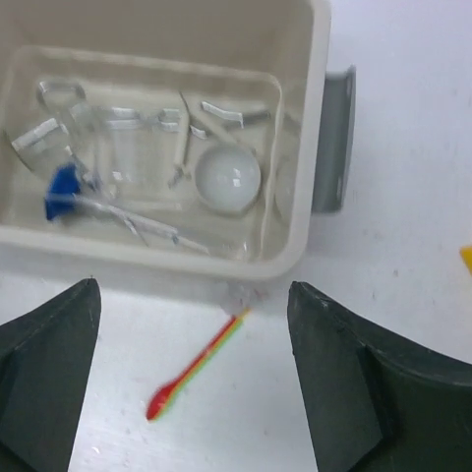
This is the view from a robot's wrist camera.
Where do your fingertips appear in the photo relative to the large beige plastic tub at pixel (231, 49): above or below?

below

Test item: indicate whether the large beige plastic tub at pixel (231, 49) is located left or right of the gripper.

right

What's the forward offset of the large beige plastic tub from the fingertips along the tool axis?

28.0 cm

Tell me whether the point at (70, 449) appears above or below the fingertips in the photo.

below

